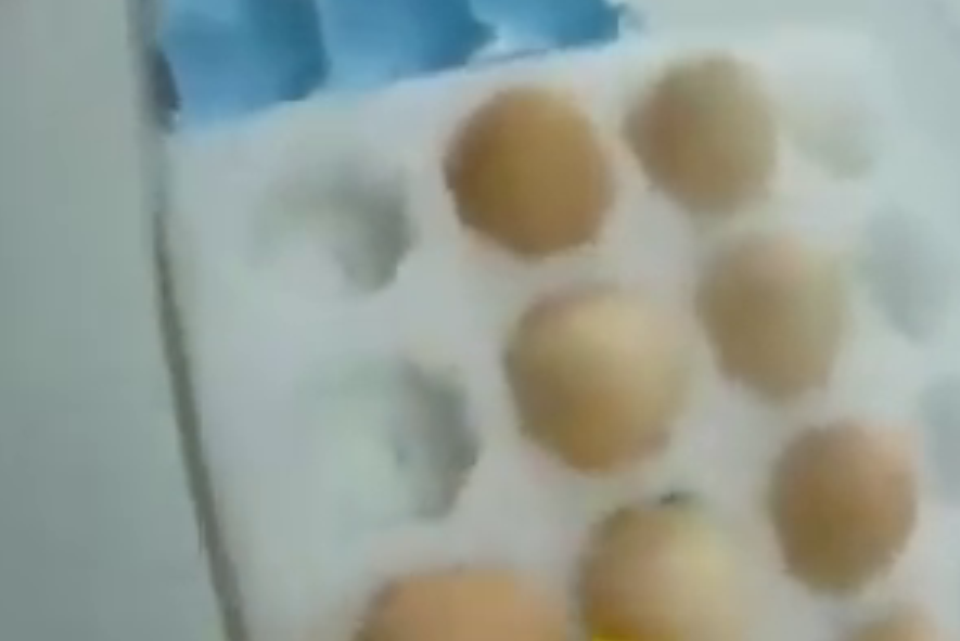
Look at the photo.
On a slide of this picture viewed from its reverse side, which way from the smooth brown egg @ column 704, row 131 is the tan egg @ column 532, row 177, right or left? Right
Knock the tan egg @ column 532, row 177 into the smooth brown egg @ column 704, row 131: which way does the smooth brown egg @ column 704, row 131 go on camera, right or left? Right
